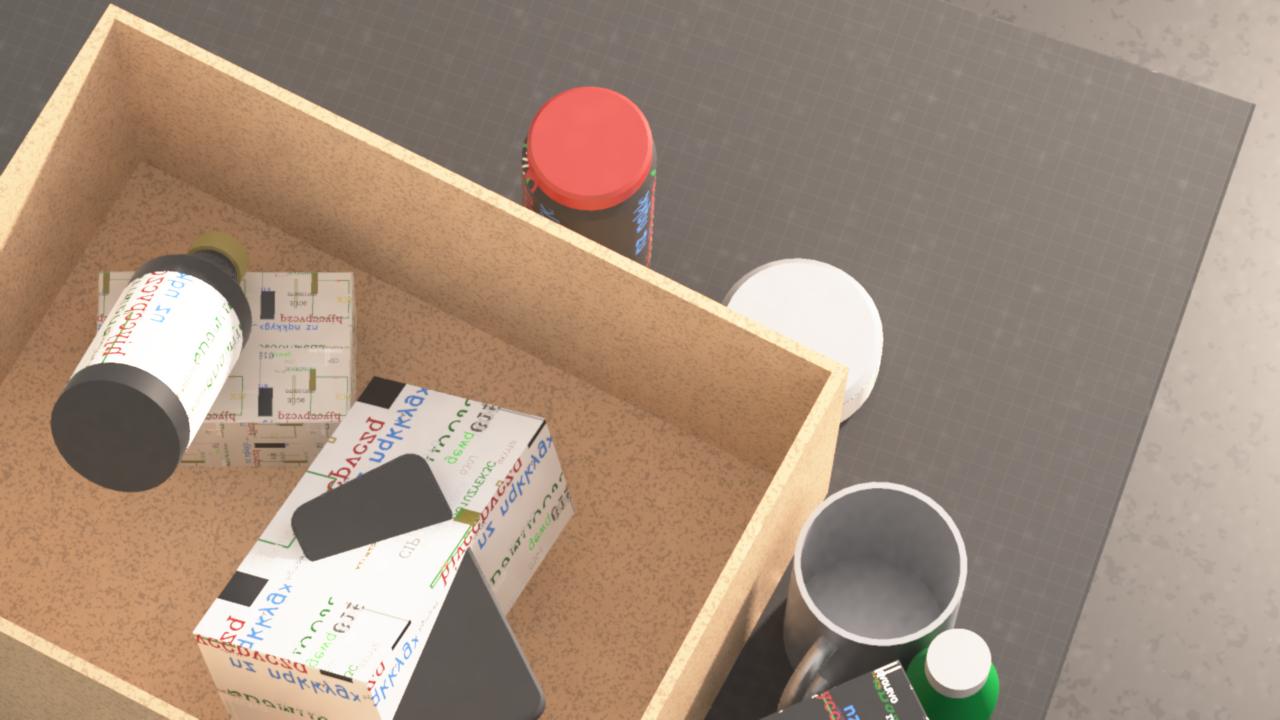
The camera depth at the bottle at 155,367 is 7.3 feet.
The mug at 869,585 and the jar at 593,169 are 0.8 feet apart.
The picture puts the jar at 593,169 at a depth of 7.5 feet.
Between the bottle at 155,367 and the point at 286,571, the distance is 0.4 feet.
